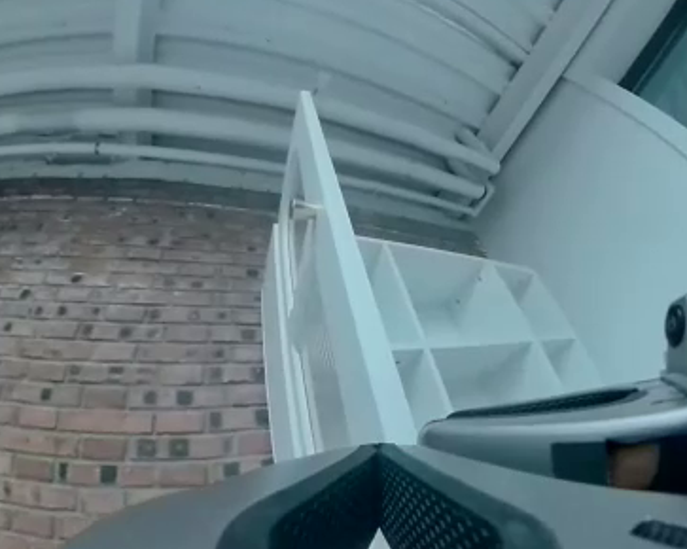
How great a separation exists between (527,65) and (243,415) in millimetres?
2029

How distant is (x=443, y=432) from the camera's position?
0.098 m

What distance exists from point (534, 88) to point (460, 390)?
5.098 feet

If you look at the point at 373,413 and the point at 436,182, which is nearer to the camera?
the point at 373,413

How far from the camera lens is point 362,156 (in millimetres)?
1186

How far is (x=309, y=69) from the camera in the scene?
3.997ft

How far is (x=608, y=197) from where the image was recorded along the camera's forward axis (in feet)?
3.105

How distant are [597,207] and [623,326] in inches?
21.33

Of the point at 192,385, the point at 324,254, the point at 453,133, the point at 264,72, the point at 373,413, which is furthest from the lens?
the point at 453,133

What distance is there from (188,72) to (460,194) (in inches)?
51.22

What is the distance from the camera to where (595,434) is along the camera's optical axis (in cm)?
5.2

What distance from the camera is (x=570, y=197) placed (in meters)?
1.121

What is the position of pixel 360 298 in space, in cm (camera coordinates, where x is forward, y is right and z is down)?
(17.1, 1.0, 1.4)

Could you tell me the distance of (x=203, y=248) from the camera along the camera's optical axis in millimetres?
937

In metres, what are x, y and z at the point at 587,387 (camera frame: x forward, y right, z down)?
(0.708, 0.810, 0.361)

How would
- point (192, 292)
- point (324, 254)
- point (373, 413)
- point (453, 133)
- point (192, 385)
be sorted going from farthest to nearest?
point (453, 133) → point (192, 292) → point (192, 385) → point (324, 254) → point (373, 413)

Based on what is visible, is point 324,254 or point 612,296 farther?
point 612,296

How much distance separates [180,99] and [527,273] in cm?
169.4

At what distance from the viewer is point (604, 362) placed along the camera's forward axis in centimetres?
89.4

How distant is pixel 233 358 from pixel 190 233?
0.508 metres

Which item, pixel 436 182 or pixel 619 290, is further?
pixel 436 182

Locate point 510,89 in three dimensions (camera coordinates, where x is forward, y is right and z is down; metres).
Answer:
(1.330, 0.906, -1.071)

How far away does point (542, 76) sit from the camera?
3.748 feet
